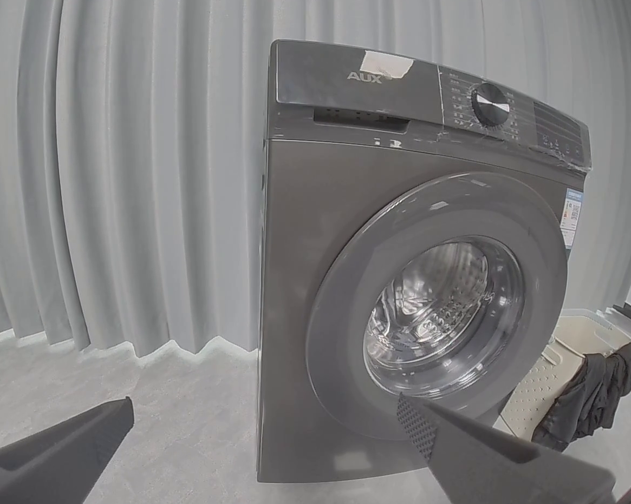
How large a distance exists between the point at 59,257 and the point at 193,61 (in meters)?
0.765

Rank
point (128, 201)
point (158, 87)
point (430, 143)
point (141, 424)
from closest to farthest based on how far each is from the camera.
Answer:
point (430, 143) < point (141, 424) < point (158, 87) < point (128, 201)

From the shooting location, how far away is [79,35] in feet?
1.755

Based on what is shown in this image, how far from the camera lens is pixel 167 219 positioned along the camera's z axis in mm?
798

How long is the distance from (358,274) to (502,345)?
1.200 feet

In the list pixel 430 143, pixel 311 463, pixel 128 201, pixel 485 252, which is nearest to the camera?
pixel 430 143

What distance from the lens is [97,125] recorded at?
0.656m

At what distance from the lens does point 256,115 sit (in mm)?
752

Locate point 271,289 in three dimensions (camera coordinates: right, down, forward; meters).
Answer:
(-0.059, 0.051, 0.378)

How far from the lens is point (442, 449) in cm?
7.5

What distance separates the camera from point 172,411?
68.6 centimetres

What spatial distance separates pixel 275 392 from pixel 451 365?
0.352 metres

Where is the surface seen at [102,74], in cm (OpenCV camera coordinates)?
(-61.1, -55.1, 60.7)

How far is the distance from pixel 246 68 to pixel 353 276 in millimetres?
695

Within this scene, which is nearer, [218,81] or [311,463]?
[311,463]

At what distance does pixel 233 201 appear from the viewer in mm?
823

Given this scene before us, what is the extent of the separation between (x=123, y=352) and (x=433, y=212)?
3.629ft

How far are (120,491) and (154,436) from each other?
0.606 ft

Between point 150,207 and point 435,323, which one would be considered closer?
point 435,323

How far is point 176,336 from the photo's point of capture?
36.74 inches

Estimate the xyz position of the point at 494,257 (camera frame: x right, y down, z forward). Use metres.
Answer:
(0.304, 0.007, 0.449)

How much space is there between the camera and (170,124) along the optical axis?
2.322 ft
